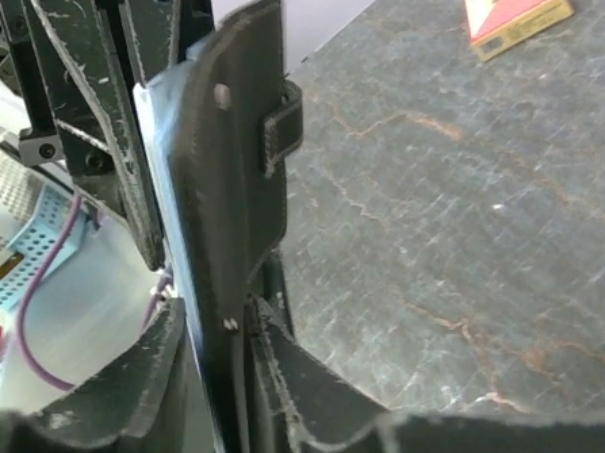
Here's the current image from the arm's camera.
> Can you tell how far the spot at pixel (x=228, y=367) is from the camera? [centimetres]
11.5
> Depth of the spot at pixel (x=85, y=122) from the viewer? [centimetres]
18.9
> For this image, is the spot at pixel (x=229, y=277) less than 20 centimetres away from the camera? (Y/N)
Y
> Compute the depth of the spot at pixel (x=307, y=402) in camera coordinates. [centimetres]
8.2
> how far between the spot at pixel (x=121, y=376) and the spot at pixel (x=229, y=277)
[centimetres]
3.2
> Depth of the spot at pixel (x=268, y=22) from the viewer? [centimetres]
12.3
